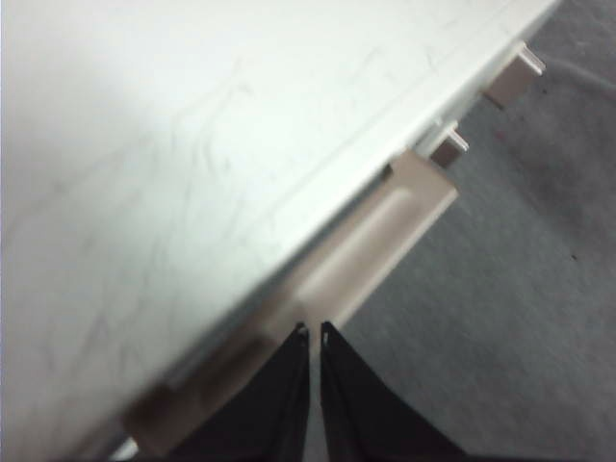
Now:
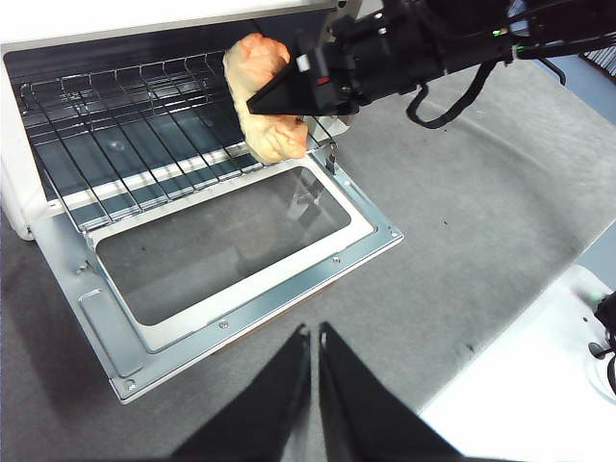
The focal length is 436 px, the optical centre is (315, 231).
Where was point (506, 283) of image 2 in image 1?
out of view
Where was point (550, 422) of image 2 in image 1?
out of view
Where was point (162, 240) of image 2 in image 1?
hidden
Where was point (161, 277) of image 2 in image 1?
out of view
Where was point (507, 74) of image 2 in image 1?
out of view
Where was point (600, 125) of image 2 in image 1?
out of view
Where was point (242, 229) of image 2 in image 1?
hidden
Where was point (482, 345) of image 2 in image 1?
out of view
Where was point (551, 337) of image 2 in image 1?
out of view
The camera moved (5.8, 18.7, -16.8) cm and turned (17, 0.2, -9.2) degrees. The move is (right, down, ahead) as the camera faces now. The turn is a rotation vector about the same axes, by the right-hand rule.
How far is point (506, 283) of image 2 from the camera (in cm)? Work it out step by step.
Same point in image 1: out of view, so can't triangulate
Depth by eye: about 50.9 cm
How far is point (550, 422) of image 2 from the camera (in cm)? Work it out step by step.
Same point in image 1: out of view, so can't triangulate
Depth by eye: about 41.9 cm
